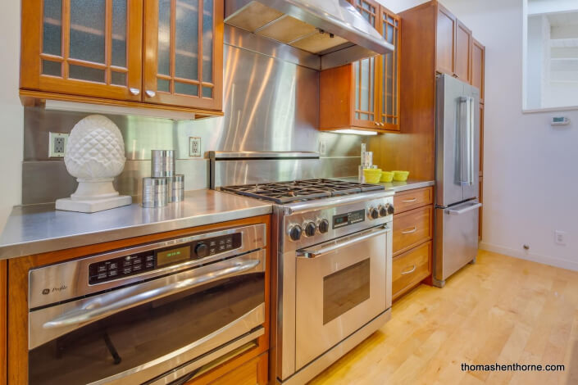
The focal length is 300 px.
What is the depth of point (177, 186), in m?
1.39
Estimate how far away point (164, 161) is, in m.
1.32
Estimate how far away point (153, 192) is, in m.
1.23
